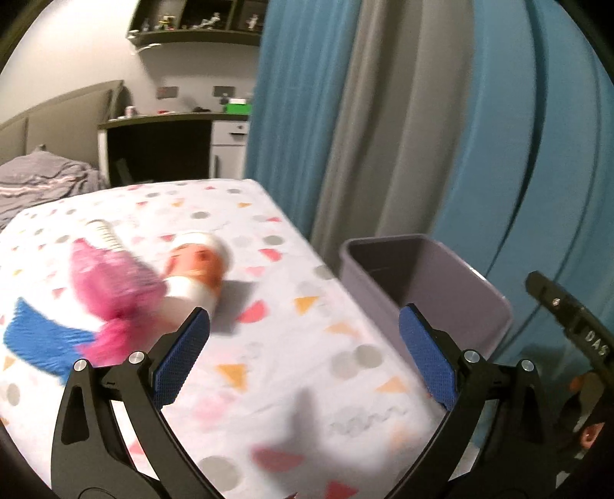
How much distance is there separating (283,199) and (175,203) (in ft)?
1.432

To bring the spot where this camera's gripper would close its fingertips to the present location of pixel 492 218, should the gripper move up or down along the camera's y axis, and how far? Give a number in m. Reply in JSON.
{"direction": "up", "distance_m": 0.076}

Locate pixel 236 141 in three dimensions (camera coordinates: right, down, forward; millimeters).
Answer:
(-396, -602, 1236)

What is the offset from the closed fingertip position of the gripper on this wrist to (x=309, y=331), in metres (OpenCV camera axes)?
(0.006, 0.055, 0.099)

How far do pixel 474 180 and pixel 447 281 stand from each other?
18.5 centimetres

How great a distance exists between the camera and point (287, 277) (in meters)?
0.296

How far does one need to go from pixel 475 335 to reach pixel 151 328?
0.466 meters

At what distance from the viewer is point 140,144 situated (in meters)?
1.155

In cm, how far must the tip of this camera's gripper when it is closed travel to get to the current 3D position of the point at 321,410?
10.5

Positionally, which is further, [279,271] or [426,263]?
[426,263]

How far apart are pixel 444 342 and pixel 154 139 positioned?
1660mm

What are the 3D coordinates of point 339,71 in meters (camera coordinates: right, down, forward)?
(0.084, -0.409, 0.440)

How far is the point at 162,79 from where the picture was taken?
117.6 centimetres

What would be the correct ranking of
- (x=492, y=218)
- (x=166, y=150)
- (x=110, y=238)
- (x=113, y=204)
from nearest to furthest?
(x=110, y=238) < (x=492, y=218) < (x=113, y=204) < (x=166, y=150)

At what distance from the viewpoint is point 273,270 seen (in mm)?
304

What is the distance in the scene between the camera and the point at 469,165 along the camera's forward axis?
30.2cm

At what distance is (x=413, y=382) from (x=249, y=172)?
4.030 ft

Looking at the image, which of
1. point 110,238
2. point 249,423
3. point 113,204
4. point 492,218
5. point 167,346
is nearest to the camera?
point 167,346

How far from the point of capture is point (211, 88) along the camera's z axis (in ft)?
4.644

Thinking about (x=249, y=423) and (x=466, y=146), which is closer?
(x=249, y=423)

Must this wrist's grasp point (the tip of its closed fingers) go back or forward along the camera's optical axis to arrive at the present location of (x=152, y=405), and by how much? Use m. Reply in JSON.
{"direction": "back", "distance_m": 0.088}

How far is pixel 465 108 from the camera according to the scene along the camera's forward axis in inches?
11.30

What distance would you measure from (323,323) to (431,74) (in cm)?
44.2

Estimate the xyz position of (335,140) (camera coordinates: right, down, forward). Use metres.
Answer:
(0.073, -0.245, 0.509)

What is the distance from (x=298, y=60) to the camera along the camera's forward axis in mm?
625

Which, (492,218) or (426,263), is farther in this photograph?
(426,263)

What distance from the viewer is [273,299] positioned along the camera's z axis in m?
0.259
